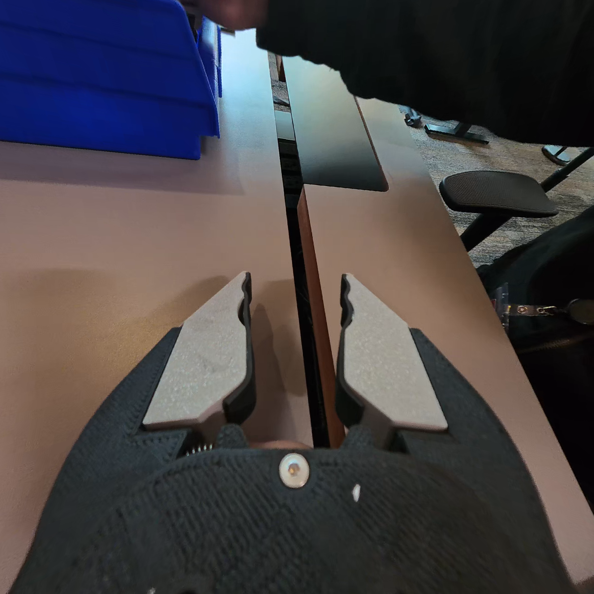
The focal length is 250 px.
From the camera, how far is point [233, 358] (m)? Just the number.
0.080
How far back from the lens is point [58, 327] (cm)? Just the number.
14.5
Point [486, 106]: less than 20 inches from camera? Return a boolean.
true
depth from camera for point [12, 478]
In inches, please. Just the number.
4.5
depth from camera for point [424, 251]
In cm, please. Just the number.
23.6
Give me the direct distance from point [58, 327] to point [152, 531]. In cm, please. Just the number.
15.5
